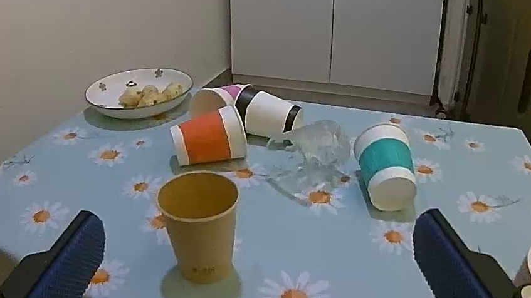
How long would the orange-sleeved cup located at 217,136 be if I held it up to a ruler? 9.3 cm, roughly.
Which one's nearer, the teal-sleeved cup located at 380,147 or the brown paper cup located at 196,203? It looks like the brown paper cup is nearer.
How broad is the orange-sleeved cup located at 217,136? 6.3 cm, roughly.
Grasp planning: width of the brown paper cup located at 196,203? 5.6 cm, roughly.
